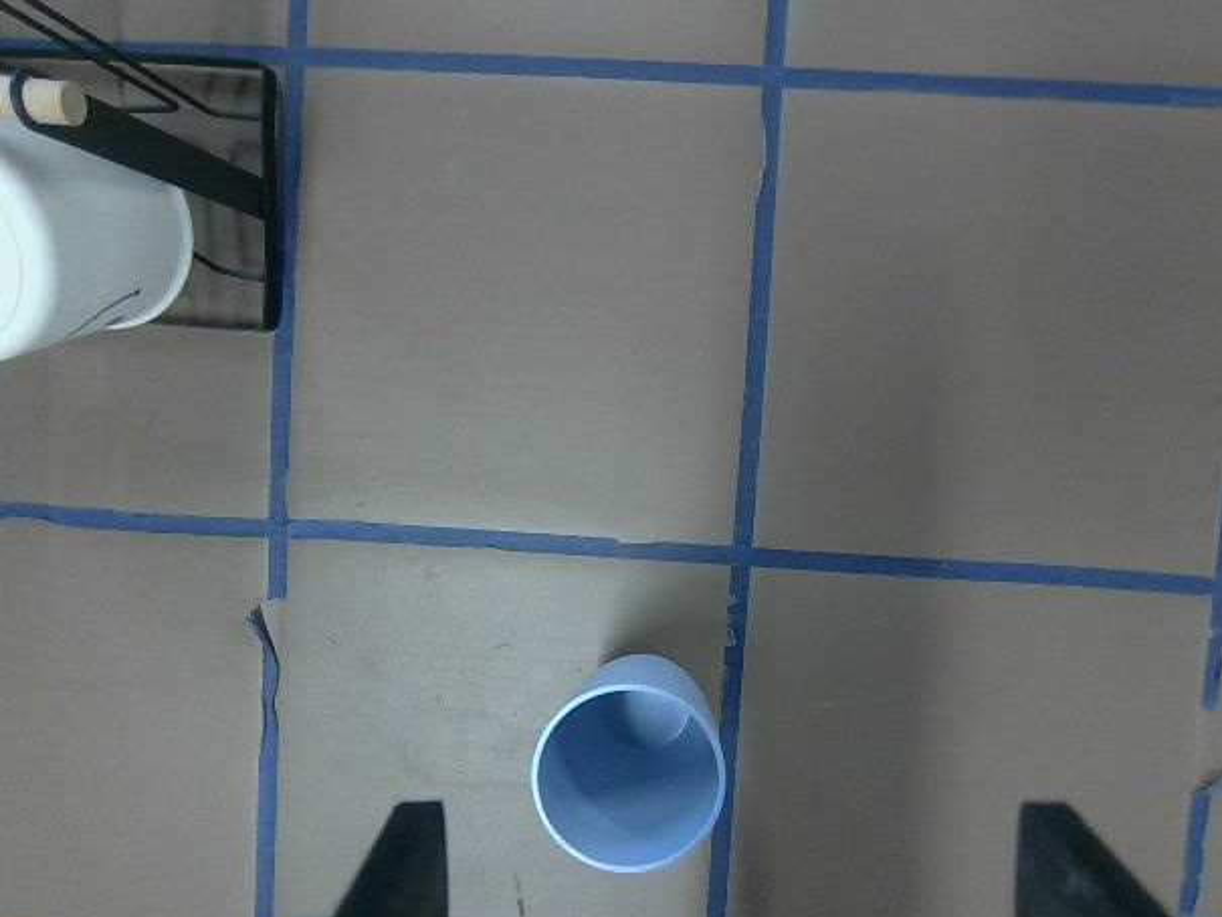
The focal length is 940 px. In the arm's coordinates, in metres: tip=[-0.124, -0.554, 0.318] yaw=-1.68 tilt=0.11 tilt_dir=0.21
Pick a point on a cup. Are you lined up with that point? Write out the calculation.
Cup: pixel (631, 768)
Going straight down, the gripper lands at: (704, 593)
Gap right in the picture ≈ -0.039 m
Gap up in the picture ≈ -0.085 m
Picture right, in the arm's axes = (cos(yaw), sin(yaw)) = (cos(-1.68), sin(-1.68)) = (-0.109, -0.994)
Picture up, in the arm's axes = (-sin(yaw), cos(yaw)) = (0.994, -0.109)
Move = gap right · picture right + gap up · picture up = -0.039 · (-0.109, -0.994) + (-0.085) · (0.994, -0.109) = (-0.080, 0.048) m
Target = tip + move = (-0.124, -0.554) + (-0.080, 0.048) = (-0.204, -0.506) m
Length of the move = √((-0.080)² + 0.048²) = 0.093 m
Lined up (within 0.02 m)? 0.093 ≥ 0.02, so no
